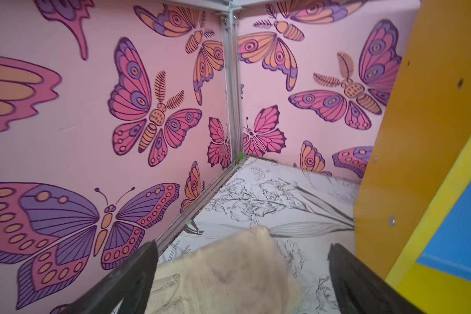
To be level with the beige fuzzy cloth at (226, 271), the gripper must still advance 111 mm.
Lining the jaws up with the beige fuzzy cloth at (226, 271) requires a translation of 22 mm left and 196 mm down.
